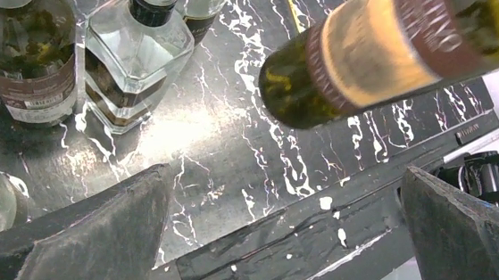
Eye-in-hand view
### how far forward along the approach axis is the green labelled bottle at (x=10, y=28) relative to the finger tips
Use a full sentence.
The remaining forward travel before the fingers are even with the green labelled bottle at (x=10, y=28) is 4.9in.

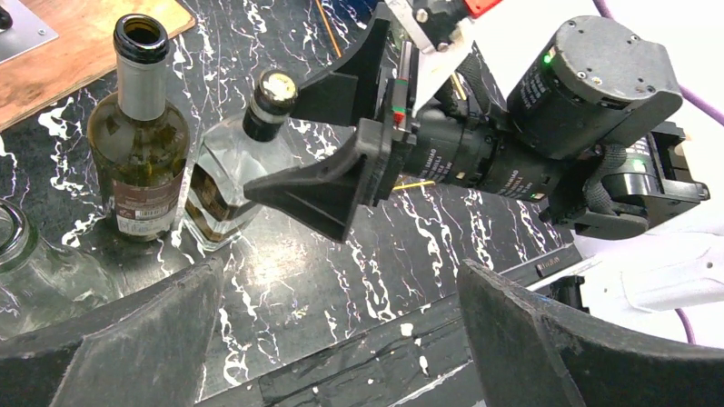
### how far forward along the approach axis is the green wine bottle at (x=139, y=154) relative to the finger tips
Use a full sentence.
The remaining forward travel before the fingers are even with the green wine bottle at (x=139, y=154) is 5.7in.

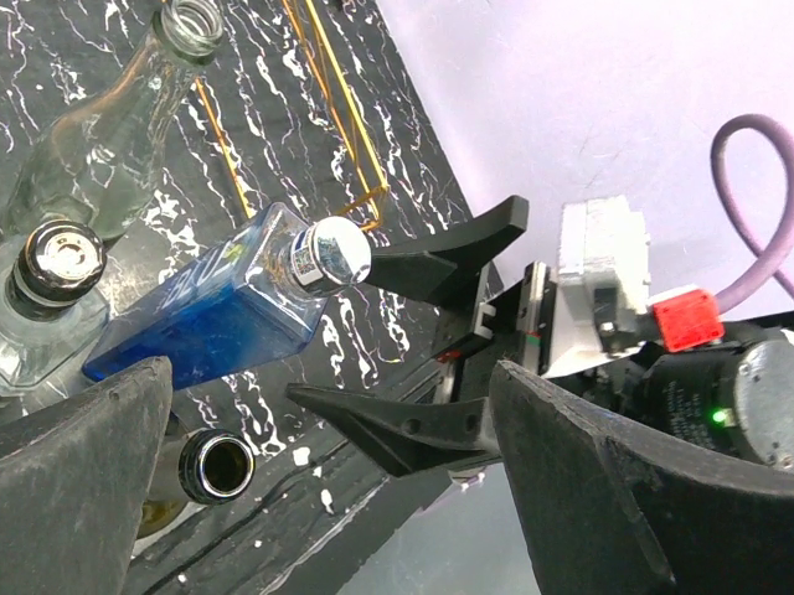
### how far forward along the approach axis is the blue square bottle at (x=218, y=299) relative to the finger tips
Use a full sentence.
The remaining forward travel before the fingers are even with the blue square bottle at (x=218, y=299) is 3.5in.

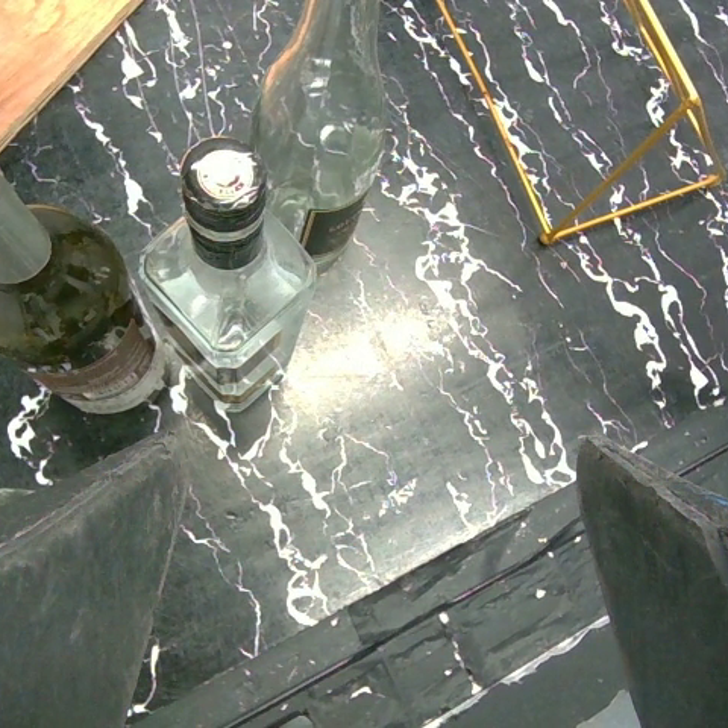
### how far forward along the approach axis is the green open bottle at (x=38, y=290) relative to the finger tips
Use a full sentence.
The remaining forward travel before the fingers are even with the green open bottle at (x=38, y=290) is 4.5in.

